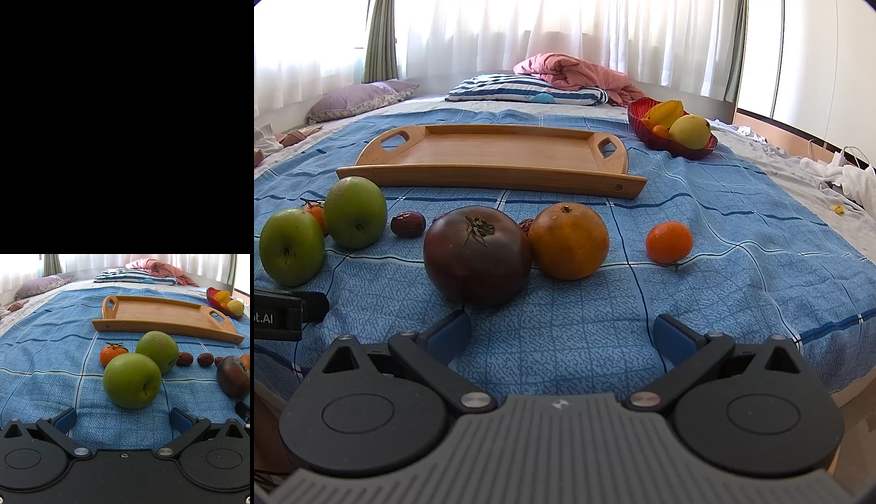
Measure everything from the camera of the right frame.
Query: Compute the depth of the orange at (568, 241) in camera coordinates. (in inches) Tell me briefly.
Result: In camera coordinates, the orange at (568, 241) has a depth of 6.5 inches.
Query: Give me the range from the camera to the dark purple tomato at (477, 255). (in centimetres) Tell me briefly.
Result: The range from the camera to the dark purple tomato at (477, 255) is 14.2 centimetres.
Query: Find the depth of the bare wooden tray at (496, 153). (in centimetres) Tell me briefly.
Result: From the viewpoint of this photo, the bare wooden tray at (496, 153) is 38.5 centimetres away.
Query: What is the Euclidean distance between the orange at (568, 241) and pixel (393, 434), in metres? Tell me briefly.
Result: The actual distance between the orange at (568, 241) and pixel (393, 434) is close to 0.135 metres.
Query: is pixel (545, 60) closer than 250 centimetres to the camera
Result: yes
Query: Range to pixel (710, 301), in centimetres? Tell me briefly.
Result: From the lens, pixel (710, 301) is about 16.2 centimetres away.
